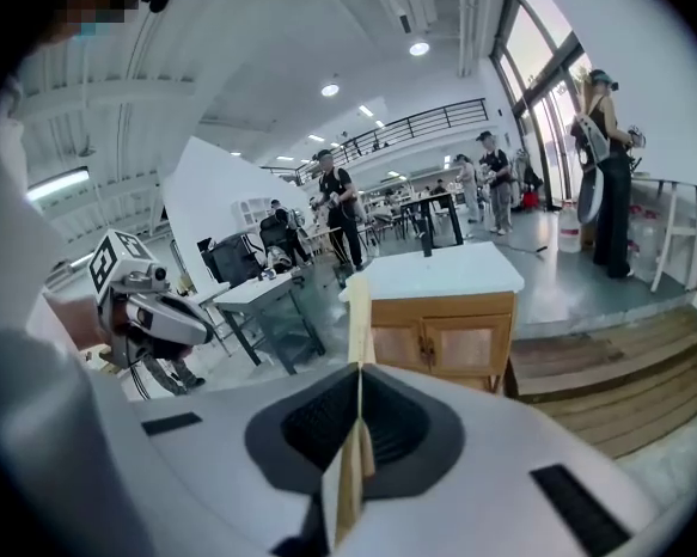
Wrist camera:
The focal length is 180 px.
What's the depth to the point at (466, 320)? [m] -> I'd say 0.478 m.
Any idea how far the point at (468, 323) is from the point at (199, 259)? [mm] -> Around 3180 mm.
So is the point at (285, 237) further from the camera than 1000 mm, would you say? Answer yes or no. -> yes
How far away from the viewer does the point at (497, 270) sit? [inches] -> It's 18.2 in away.
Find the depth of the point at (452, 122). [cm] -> 361.8 cm.
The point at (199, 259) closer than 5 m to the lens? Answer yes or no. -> yes
